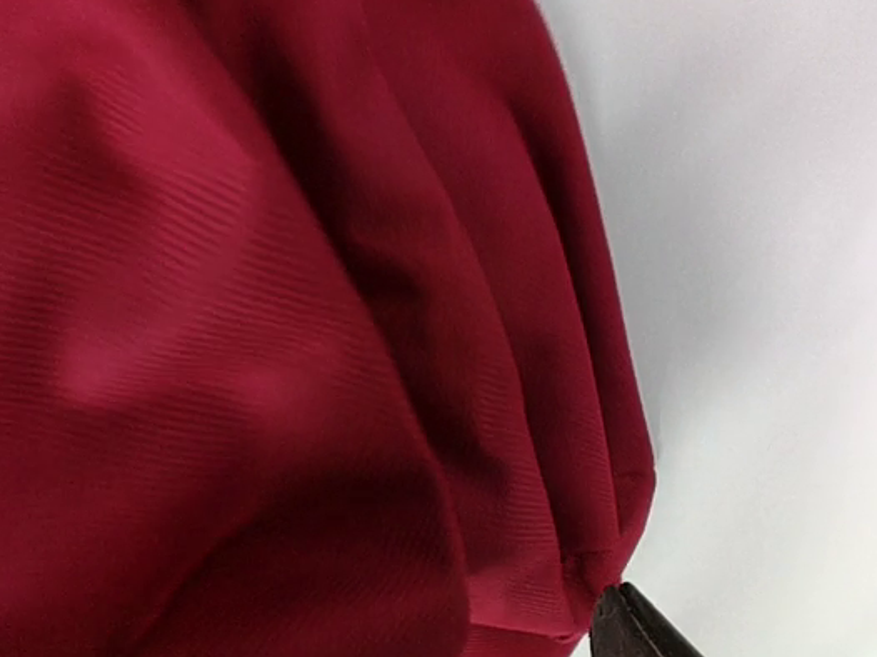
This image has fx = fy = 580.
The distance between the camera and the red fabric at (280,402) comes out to 7.7 cm.
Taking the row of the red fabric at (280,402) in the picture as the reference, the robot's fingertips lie below it.
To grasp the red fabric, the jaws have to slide left.
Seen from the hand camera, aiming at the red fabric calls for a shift up.
